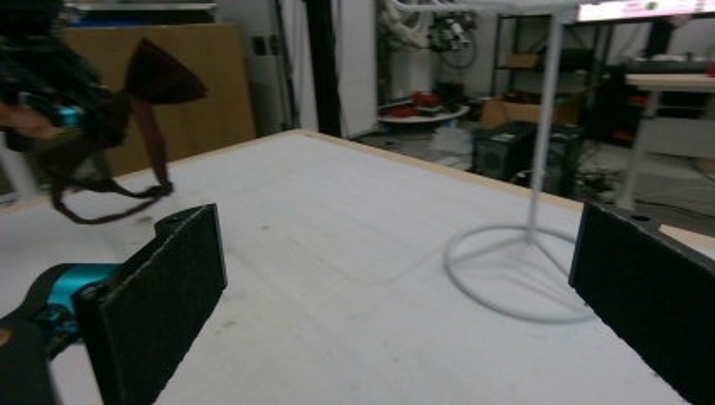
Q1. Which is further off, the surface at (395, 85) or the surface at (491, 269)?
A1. the surface at (395, 85)

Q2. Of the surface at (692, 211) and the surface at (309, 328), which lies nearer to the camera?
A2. the surface at (309, 328)

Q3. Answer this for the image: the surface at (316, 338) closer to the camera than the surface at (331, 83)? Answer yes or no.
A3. yes

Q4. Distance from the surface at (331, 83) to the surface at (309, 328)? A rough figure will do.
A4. approximately 5 feet

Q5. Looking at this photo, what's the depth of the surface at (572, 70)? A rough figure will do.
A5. approximately 9 feet

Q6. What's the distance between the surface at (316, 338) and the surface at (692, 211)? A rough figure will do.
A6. approximately 7 feet

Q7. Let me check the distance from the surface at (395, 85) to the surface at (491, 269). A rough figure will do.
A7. approximately 11 feet

